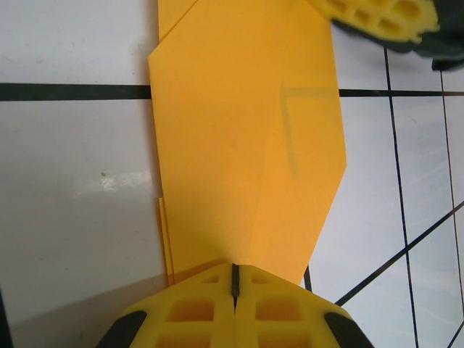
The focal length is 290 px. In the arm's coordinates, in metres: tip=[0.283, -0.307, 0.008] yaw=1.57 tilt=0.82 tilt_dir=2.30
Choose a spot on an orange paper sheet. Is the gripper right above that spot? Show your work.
Orange paper sheet: at (238, 144)
Where the gripper would land: (227, 277)
Offset right in the picture: about 0.004 m
Offset up in the picture: about 0.045 m
Picture right, in the arm's axes = (cos(yaw), sin(yaw)) = (cos(1.57), sin(1.57)) = (0.001, 1.000)
Picture up, in the arm's axes = (-sin(yaw), cos(yaw)) = (-1.000, 0.001)
Move = offset right * picture right + offset up * picture up = 0.004 * (0.001, 1.000) + 0.045 * (-1.000, 0.001) = (-0.045, 0.004) m
Target = tip + move = (0.283, -0.307) + (-0.045, 0.004) = (0.238, -0.303) m
Distance to move = sqrt((-0.045)^2 + 0.004^2) = 0.045 m
Lined up (within 0.02 m)? 0.045 >= 0.02, so no
